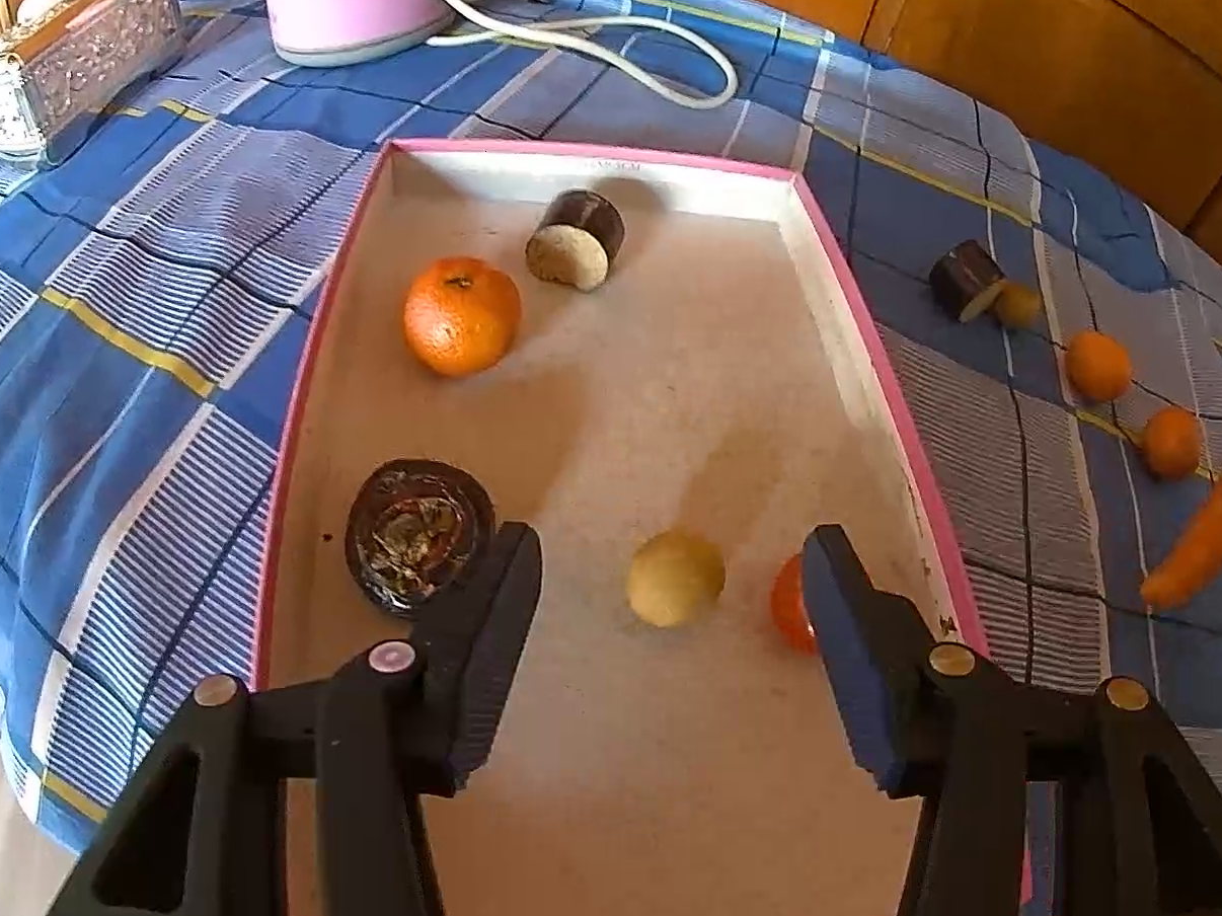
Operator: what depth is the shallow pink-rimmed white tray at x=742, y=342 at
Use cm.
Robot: roughly 23.9 centimetres
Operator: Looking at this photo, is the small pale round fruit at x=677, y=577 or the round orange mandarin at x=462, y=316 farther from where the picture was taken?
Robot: the round orange mandarin
